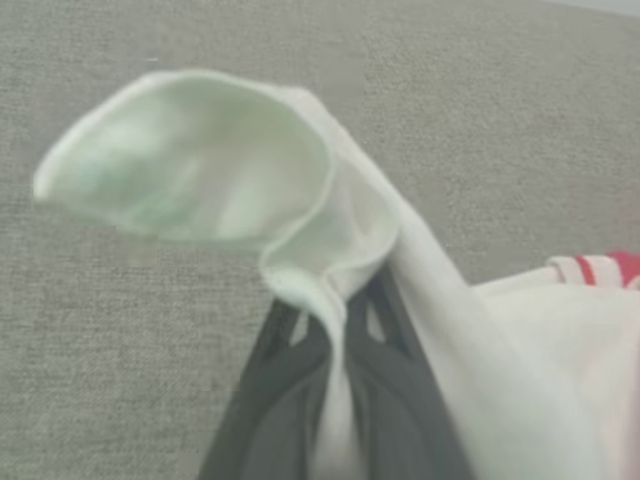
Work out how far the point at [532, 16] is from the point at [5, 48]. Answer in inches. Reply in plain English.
I'd say 12.3 in.
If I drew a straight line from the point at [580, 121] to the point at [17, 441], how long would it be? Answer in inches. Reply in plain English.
About 10.5 in apart.
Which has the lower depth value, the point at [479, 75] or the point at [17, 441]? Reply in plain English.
The nearer one is the point at [17, 441].
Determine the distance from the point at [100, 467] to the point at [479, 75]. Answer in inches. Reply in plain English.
Estimated: 9.8 in.
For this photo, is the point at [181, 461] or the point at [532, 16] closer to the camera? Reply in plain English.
Pretty sure it's the point at [181, 461].
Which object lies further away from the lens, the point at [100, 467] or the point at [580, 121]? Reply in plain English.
My answer is the point at [580, 121].
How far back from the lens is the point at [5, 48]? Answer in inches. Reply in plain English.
It's 10.0 in away.
